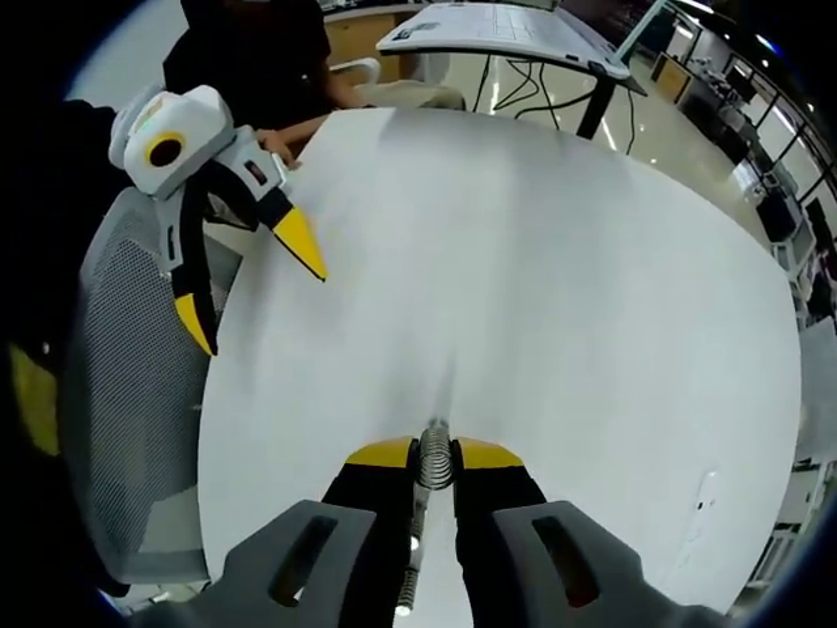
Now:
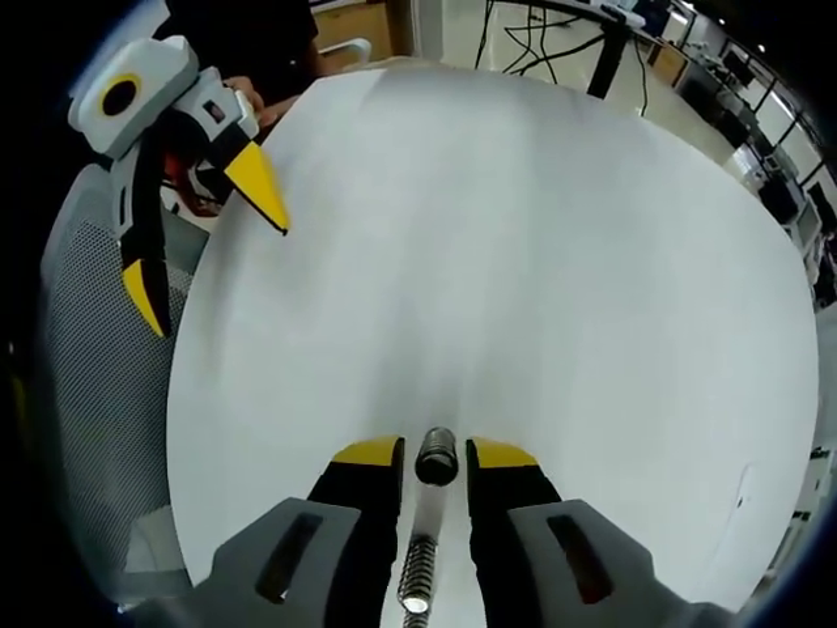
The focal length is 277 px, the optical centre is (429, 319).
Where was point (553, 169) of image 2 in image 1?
[537, 216]
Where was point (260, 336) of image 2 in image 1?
[295, 353]
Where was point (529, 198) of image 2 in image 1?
[513, 244]
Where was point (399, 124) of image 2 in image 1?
[407, 171]
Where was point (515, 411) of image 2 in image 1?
[494, 415]
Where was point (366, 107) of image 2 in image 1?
[378, 150]
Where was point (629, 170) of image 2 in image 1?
[608, 211]
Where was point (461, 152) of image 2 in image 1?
[459, 201]
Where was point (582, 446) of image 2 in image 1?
[547, 445]
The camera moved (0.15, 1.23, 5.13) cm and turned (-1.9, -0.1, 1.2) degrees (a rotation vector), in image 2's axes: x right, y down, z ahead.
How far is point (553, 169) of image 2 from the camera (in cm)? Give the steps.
Same point in image 1: (537, 216)
Lens distortion: too large to triangulate
Depth ≈ 18.6 cm
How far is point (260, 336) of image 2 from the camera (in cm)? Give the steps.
Same point in image 1: (295, 353)
Lens distortion: too large to triangulate
Depth ≈ 16.1 cm
